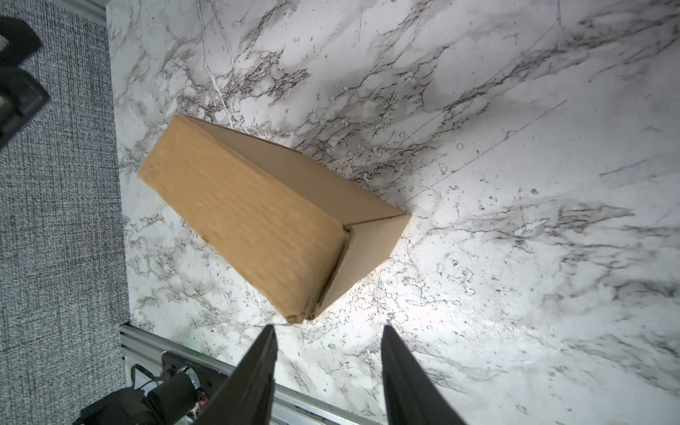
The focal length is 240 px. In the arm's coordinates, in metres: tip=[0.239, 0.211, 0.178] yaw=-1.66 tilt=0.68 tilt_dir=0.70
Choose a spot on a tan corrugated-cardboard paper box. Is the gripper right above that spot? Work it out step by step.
Tan corrugated-cardboard paper box: pixel (303, 232)
Where the gripper would land: (414, 260)
Offset right in the image: about -0.020 m
Offset up in the image: about 0.038 m
Image right, in the arm's axes = (cos(yaw), sin(yaw)) = (cos(-1.66), sin(-1.66)) = (-0.089, -0.996)
Image up, in the arm's axes = (-sin(yaw), cos(yaw)) = (0.996, -0.089)
Move = offset right * image right + offset up * image up = -0.020 * (-0.089, -0.996) + 0.038 * (0.996, -0.089) = (0.040, 0.017) m
Target = tip + move = (0.239, 0.211) + (0.040, 0.017) = (0.279, 0.228) m
Distance to move = sqrt(0.040^2 + 0.017^2) = 0.043 m
Lined up (within 0.02 m)? 0.043 >= 0.02, so no
